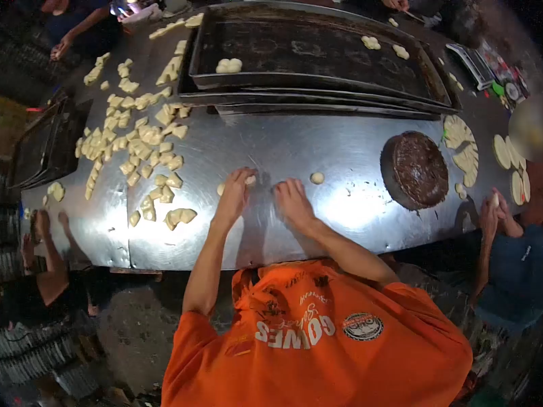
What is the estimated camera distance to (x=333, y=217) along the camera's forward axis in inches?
22.35

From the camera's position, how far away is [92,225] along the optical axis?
552mm

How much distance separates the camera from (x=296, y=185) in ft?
1.727

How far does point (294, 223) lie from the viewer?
518mm

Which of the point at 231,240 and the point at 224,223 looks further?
the point at 231,240

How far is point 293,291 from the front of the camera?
372mm

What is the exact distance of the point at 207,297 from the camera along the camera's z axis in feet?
1.277

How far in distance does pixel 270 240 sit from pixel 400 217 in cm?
40.8

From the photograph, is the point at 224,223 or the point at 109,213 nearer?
the point at 224,223

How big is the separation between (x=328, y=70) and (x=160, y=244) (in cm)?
71.6

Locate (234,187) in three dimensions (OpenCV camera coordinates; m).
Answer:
(-0.085, -0.036, 0.476)

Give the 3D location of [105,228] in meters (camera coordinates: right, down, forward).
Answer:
(-0.580, 0.084, 0.559)

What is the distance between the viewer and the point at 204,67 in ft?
1.463

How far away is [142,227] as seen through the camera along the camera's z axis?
22.22 inches

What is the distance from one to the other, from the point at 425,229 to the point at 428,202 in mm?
102

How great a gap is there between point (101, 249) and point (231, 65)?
733mm

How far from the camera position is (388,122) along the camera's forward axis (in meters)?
0.591

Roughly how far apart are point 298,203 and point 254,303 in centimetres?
25.6

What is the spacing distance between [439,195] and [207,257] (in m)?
0.704

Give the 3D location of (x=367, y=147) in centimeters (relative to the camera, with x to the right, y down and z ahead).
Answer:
(29.7, -17.4, 58.2)
